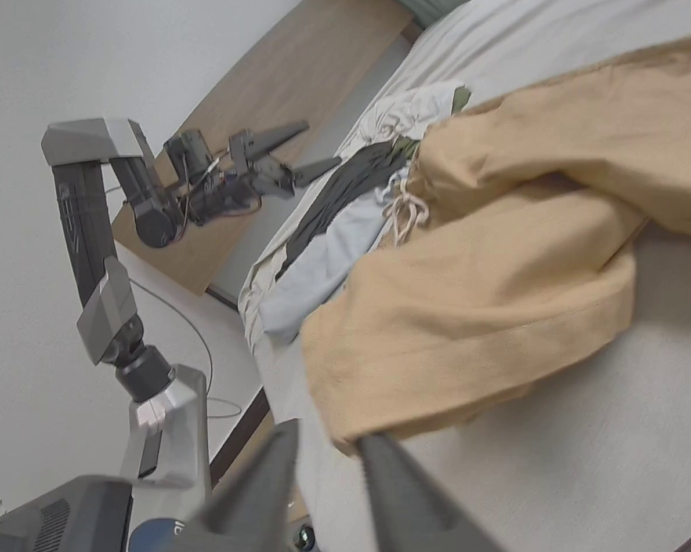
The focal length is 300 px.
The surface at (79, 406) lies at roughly 89.4 centimetres from the camera.
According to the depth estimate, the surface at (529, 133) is 25.0 centimetres from the camera.
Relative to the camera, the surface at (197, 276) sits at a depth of 92.5 centimetres.
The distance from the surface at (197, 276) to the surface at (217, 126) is 51.6 centimetres.
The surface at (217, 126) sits 89.6 centimetres from the camera.
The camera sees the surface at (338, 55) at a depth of 99.4 centimetres.
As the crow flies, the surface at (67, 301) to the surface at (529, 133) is 137.4 centimetres.
